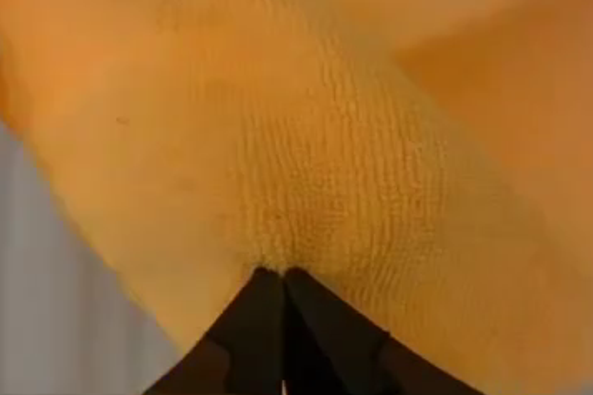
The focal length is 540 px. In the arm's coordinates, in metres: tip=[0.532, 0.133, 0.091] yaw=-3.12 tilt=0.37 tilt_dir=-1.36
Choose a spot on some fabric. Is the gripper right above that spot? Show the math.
Fabric: pixel (585, 190)
Going straight down, the gripper lands at: (286, 259)
Gap right in the image ≈ 0.109 m
Gap up in the image ≈ 0.026 m
Image right, in the arm's axes = (cos(yaw), sin(yaw)) = (cos(-3.12), sin(-3.12)) = (-1.000, -0.022)
Image up, in the arm's axes = (-sin(yaw), cos(yaw)) = (0.022, -1.000)
Move = gap right · image right + gap up · image up = 0.109 · (-1.000, -0.022) + 0.026 · (0.022, -1.000) = (-0.108, -0.028) m
Goal = tip + move = (0.532, 0.133) + (-0.108, -0.028) = (0.424, 0.105) m
Length of the move = √((-0.108)² + (-0.028)²) = 0.112 m
Lined up (within 0.02 m)? 0.112 ≥ 0.02, so no
